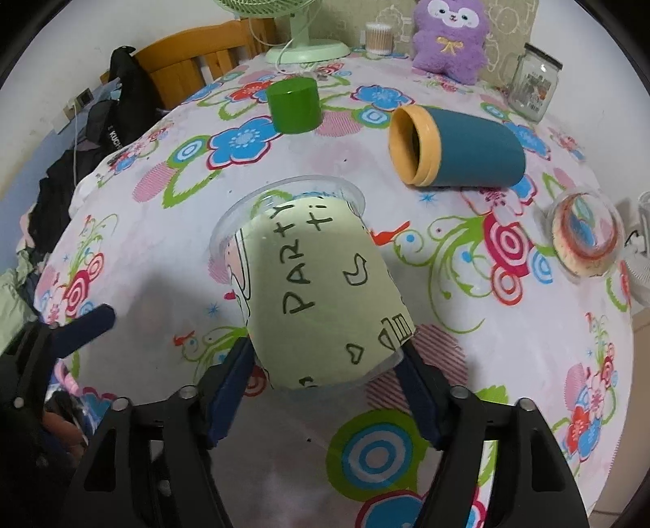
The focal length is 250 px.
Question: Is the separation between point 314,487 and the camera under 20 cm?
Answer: Yes.

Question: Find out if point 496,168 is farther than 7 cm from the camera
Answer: Yes.

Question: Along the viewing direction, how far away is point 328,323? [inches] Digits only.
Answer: 3.0

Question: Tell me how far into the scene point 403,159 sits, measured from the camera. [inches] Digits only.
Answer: 7.2

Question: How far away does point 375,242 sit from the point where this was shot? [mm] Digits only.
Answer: 158

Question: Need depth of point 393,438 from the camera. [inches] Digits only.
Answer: 4.3

